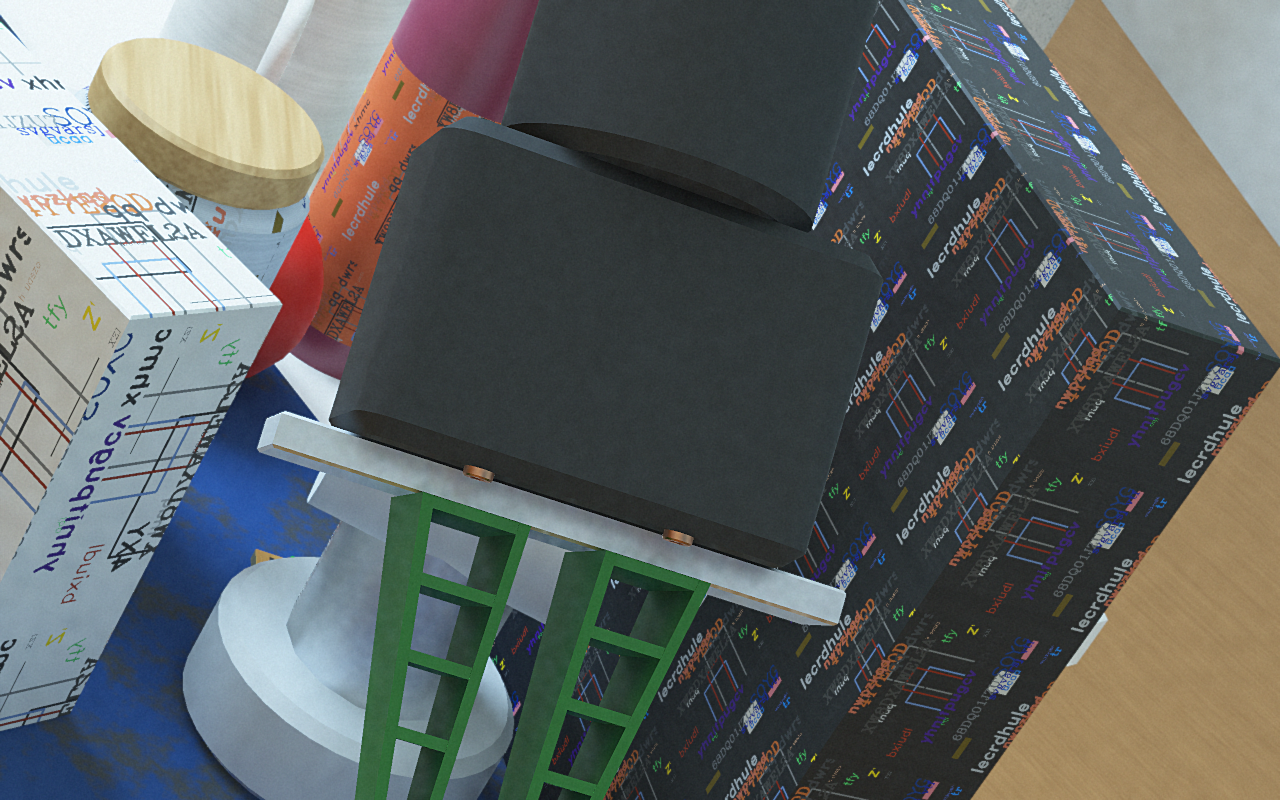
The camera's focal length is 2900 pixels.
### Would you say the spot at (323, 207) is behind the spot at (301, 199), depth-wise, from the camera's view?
Yes

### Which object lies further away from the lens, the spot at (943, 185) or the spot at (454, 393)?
The spot at (943, 185)

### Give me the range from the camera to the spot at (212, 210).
~33.7 inches

